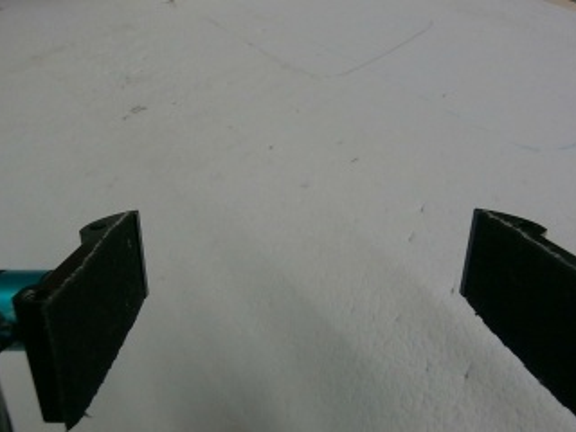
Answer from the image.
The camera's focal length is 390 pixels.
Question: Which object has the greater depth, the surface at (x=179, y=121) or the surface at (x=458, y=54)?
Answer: surface at (x=458, y=54)

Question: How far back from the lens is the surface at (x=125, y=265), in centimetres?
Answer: 8.9

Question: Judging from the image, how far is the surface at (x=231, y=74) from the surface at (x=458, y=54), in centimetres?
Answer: 16.1

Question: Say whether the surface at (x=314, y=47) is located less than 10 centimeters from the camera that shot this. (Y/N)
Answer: N

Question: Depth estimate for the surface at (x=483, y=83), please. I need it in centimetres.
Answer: 26.0

